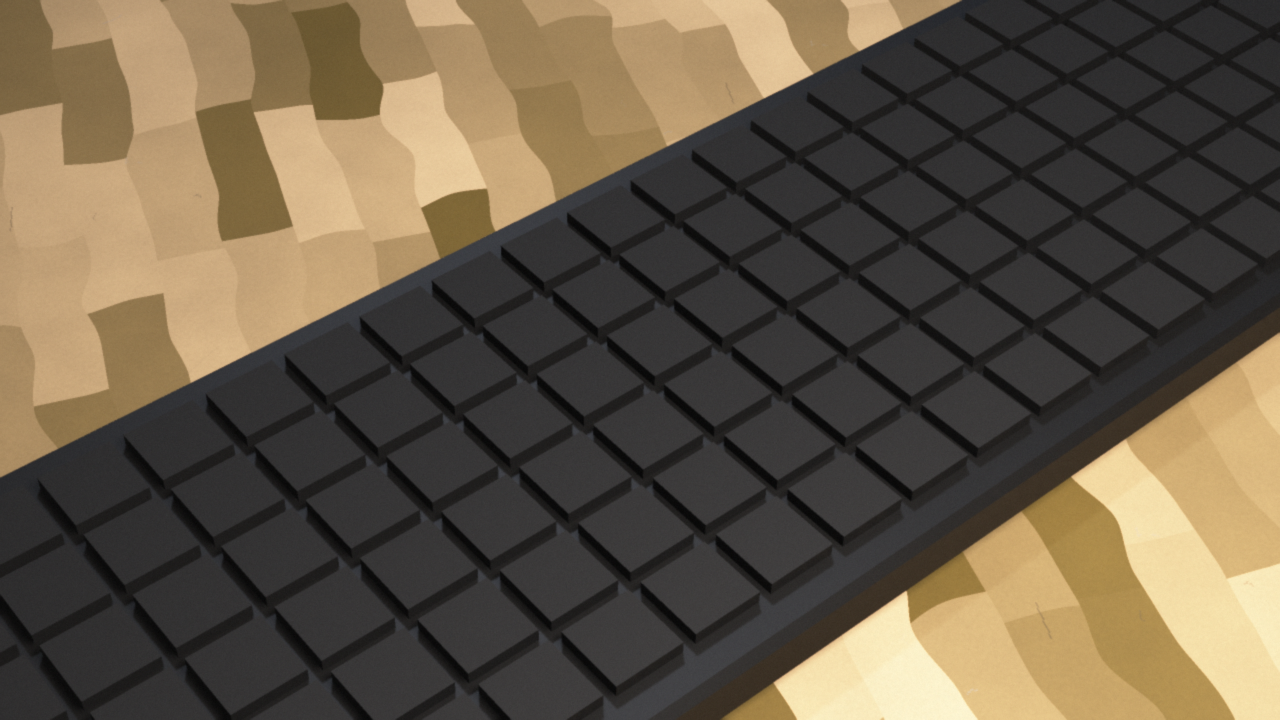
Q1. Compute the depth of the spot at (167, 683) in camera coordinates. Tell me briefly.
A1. Roughly 0.347 m from the viewpoint.

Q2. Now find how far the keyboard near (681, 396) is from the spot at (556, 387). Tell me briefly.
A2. ~0.026 m

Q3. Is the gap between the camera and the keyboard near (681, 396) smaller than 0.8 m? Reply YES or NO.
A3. YES

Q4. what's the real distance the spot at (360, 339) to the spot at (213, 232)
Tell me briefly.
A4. The distance is about 0.071 m.

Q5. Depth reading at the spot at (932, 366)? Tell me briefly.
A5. About 0.410 m from the camera.

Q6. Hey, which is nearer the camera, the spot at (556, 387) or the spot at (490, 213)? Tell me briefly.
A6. Should be the spot at (556, 387).

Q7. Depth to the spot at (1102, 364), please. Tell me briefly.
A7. The spot at (1102, 364) sits about 0.412 m away.

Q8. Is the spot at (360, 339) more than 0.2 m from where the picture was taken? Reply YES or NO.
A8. YES

